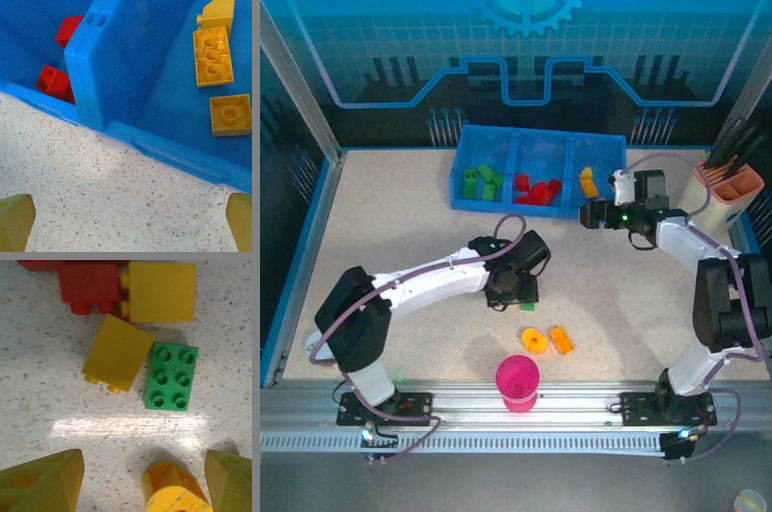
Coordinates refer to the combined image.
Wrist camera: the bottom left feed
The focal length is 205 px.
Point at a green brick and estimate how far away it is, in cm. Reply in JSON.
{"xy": [172, 376], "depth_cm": 14.2}
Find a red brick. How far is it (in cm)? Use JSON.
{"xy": [89, 283], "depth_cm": 11.1}
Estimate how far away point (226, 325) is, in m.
0.157
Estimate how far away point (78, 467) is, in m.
0.086
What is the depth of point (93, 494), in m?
0.182
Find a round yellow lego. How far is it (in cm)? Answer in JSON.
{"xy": [175, 493], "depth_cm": 15.5}
